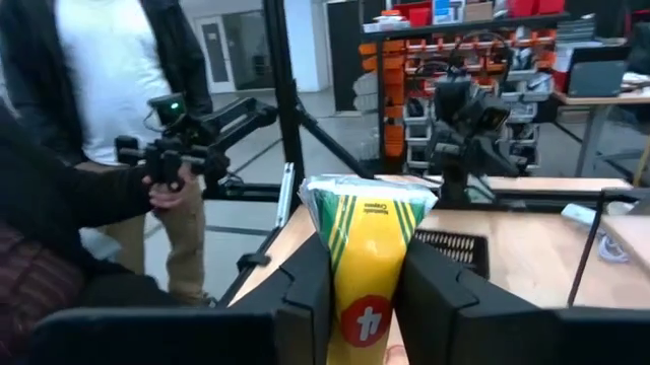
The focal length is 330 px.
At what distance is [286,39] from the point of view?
2.228ft

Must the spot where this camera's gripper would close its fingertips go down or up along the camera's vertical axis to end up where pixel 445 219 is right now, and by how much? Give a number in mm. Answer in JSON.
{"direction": "down", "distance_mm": 55}

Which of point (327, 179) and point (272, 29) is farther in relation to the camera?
point (272, 29)

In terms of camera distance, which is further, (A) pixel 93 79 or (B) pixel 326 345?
(A) pixel 93 79

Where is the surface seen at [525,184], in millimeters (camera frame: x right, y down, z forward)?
(461, 0, 758)

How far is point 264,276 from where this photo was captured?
0.573 metres

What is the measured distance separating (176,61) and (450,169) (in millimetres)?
995

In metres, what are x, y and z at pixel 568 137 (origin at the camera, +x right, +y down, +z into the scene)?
(2.430, -0.473, 3.280)

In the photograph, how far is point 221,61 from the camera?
4780 mm

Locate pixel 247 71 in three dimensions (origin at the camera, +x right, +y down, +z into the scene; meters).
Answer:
(-1.178, -1.666, 4.836)

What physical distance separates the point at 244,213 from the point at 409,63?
66.23 inches

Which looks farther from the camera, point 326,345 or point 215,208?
point 215,208

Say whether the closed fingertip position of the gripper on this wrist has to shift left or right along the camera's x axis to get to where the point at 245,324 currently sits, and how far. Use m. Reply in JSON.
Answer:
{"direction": "left", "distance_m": 0.019}

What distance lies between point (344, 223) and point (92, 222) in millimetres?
832

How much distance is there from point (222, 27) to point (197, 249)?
13.635 feet

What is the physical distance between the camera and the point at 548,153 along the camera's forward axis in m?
2.950

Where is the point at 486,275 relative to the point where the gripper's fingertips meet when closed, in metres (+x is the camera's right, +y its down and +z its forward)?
(0.212, 0.109, 0.347)

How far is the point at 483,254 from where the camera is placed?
1.641 ft

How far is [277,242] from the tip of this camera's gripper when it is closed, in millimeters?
575

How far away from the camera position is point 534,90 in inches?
75.60

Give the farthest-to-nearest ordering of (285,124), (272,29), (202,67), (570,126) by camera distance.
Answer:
(570,126), (202,67), (285,124), (272,29)

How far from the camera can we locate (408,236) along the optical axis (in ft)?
0.278

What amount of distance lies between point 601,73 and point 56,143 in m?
2.543

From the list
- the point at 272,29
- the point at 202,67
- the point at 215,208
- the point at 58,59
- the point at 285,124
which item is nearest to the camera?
the point at 272,29

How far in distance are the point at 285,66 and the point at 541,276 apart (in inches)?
23.75

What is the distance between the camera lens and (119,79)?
1064mm

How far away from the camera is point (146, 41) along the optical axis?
3.552 feet
